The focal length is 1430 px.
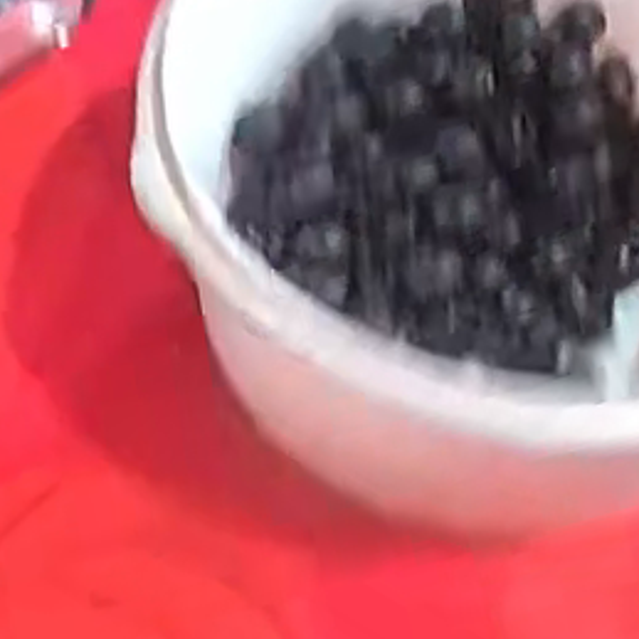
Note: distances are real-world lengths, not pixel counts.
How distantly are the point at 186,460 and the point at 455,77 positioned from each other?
0.398ft

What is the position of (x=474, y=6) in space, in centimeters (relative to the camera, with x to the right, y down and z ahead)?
(4.0, -8.1, 37.0)

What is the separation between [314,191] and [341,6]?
0.047 m

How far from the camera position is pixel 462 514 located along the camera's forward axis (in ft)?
1.066

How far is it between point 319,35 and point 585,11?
71mm

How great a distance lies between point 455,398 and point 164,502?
97 mm

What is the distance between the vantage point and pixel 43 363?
348 mm

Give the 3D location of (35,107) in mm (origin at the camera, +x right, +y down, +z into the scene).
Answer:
(-76, -57, 390)

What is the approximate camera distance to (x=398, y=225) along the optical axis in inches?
13.70

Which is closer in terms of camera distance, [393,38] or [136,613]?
[136,613]

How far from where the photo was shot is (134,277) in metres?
0.358

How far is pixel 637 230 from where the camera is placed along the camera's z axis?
0.366 meters

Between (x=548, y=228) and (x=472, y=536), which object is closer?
(x=472, y=536)

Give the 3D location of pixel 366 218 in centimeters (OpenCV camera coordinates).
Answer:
(1.2, -2.5, 35.1)

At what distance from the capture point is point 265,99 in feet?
1.197

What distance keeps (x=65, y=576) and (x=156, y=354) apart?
59mm

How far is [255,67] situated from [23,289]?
0.261 feet

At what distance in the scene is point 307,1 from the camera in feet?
1.156

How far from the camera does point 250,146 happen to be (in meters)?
0.366

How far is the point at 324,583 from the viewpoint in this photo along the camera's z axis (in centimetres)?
31.7
